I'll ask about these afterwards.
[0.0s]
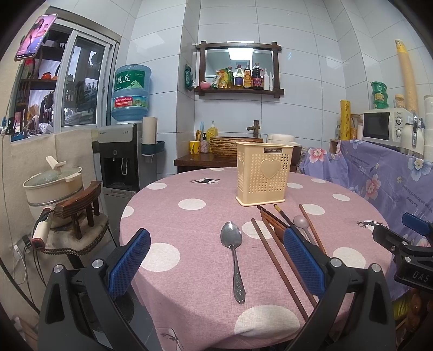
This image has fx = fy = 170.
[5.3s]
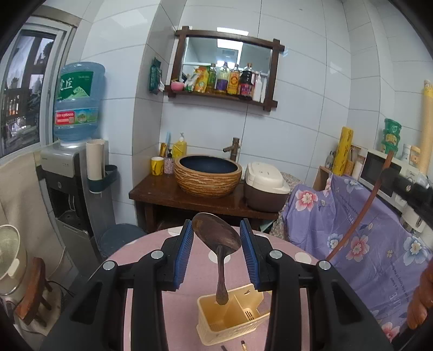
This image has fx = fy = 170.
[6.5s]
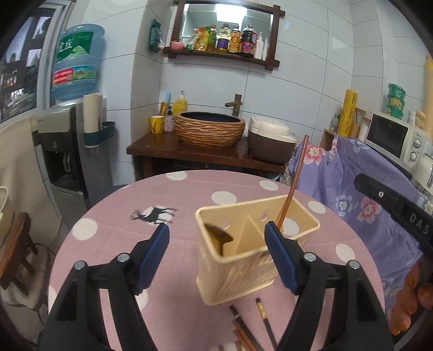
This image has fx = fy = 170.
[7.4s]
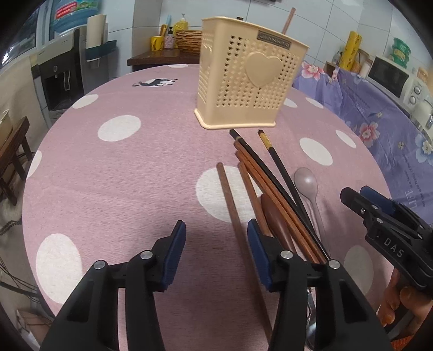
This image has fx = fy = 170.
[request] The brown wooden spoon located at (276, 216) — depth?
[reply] ~5.5 inches
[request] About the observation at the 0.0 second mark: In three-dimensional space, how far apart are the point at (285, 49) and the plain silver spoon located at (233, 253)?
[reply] ~67.4 inches
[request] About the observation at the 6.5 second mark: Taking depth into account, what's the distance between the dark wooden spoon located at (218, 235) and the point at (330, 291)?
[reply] ~10.8 inches
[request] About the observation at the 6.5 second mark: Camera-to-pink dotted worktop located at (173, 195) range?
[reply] ~17.9 inches
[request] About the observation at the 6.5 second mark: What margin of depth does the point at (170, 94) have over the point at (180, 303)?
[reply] ~31.3 inches
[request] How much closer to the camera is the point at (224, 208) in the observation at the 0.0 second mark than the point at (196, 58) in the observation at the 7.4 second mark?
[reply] 8.1 inches
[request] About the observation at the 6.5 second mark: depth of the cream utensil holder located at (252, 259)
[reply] ~5.7 inches
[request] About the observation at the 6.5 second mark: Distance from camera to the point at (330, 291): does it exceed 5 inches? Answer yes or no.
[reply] yes
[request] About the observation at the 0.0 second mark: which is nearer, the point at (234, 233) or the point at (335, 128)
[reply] the point at (234, 233)
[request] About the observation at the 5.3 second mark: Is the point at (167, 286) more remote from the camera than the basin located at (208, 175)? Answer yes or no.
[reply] no
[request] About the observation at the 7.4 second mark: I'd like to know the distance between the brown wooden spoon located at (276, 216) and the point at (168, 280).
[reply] ~4.2 inches
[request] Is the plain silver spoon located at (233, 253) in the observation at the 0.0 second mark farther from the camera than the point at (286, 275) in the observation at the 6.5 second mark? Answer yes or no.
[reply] yes
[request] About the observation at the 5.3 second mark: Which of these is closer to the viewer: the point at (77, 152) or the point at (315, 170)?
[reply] the point at (77, 152)
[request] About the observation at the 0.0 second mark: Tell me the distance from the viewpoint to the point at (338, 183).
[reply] ~33.0 inches
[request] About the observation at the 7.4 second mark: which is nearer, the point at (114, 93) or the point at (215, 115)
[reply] the point at (215, 115)
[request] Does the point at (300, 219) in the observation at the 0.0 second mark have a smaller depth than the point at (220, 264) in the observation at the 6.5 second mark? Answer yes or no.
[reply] no
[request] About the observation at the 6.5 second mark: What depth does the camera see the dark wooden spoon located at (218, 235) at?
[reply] ~8.1 inches
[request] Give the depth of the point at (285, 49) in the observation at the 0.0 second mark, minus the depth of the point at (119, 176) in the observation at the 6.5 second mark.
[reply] 8.1 inches
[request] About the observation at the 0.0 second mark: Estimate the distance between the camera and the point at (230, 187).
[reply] ~22.0 inches
